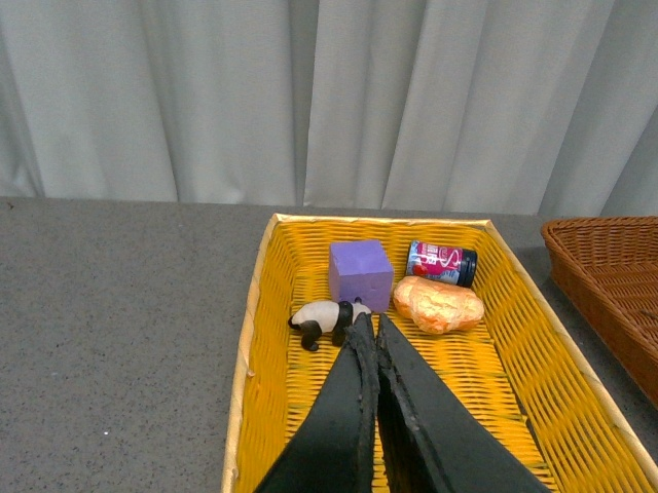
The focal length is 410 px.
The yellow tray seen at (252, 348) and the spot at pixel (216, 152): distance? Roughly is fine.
about 368 mm

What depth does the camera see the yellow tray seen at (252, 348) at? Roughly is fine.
about 338 mm

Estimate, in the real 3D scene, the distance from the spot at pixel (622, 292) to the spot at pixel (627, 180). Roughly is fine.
about 264 mm

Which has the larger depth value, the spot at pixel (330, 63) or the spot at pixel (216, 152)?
the spot at pixel (216, 152)

